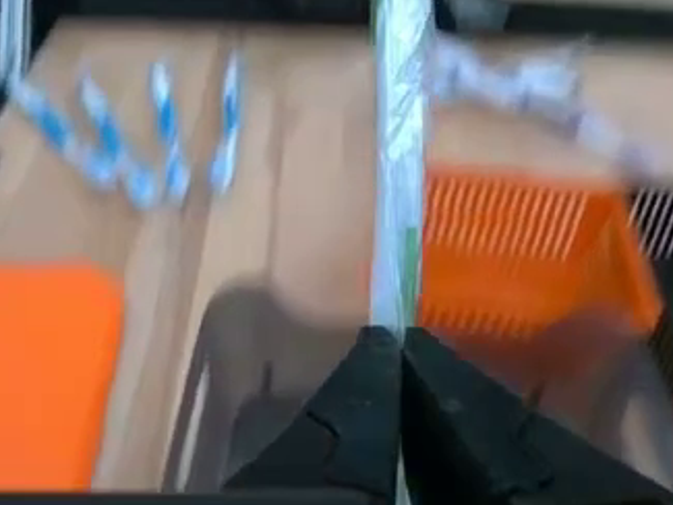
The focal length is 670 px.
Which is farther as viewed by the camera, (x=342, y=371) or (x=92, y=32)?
(x=92, y=32)

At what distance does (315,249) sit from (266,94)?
0.190m

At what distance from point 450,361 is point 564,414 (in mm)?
282

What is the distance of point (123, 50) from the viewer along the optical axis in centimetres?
60.7

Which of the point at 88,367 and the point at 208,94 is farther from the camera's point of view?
the point at 208,94

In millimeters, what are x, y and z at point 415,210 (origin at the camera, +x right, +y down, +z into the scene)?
(13, -7, 114)

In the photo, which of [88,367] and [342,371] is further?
[88,367]

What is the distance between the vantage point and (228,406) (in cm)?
34.2

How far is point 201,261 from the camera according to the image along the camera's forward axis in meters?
0.428

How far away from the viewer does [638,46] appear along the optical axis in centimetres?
67.3

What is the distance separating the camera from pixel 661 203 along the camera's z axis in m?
0.430

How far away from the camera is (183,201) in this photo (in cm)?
46.7

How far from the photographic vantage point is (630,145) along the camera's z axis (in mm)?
549

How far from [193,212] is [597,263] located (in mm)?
266

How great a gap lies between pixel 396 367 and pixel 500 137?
1.600ft

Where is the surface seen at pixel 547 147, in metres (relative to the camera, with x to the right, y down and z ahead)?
(0.170, -0.085, 0.542)

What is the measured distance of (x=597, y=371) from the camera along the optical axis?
1.042ft
